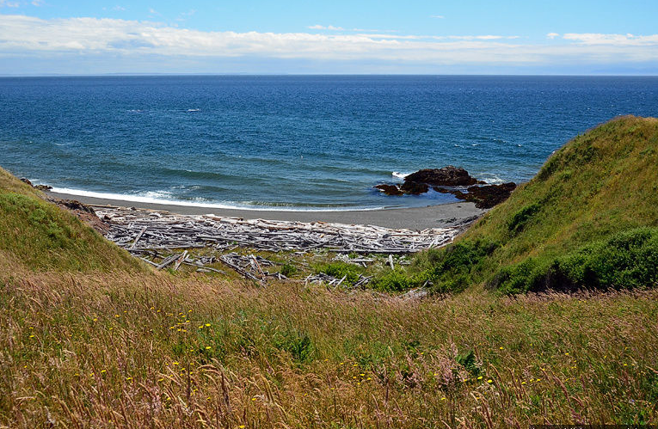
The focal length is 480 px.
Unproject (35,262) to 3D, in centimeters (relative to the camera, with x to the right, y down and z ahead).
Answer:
(-956, 157, 1556)

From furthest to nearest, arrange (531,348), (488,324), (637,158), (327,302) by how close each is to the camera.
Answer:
(637,158), (327,302), (488,324), (531,348)

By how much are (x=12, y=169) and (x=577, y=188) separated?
184 feet

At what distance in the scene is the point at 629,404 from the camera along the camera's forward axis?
4.25m

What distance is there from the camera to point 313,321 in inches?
301

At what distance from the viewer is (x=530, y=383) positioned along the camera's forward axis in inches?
200

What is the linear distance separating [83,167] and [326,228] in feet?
122

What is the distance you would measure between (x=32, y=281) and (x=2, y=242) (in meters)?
9.98

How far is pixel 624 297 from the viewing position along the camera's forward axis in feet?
33.3

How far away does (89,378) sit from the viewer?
4.44 metres

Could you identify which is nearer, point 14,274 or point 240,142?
point 14,274

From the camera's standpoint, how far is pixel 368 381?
17.9ft

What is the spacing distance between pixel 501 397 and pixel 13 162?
2576 inches

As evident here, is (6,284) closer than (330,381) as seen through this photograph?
No

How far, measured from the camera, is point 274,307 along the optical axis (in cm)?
836

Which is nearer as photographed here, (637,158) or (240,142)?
(637,158)

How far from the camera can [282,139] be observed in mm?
77290

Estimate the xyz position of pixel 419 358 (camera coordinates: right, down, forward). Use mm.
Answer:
(1157, 1852, 6107)

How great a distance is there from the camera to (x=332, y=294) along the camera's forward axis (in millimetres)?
11003

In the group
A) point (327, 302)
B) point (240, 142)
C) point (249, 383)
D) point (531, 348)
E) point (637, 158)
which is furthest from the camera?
point (240, 142)

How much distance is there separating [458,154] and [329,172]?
69.3 feet

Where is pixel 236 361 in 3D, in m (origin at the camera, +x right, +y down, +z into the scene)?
(-1.07, 1.72, 5.56)

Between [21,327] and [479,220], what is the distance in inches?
891
